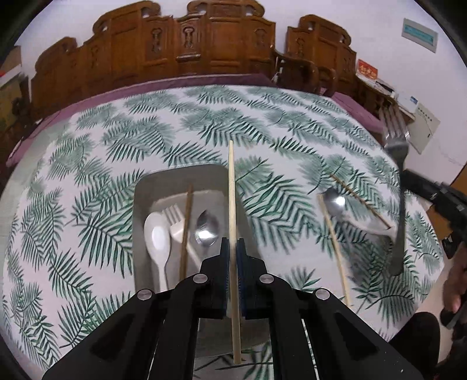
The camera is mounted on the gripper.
Prompt: If a tool sweeps the white spoon near [156, 224] rightward in the camera image, does the white spoon near [156, 224] get closer to the pale chopstick near [232, 211]?
Response: yes

Prompt: To avoid crossing, the arm entering from the image's right edge should take which object, the pale chopstick near [232, 211] or the white spoon near [156, 224]?
Response: the pale chopstick

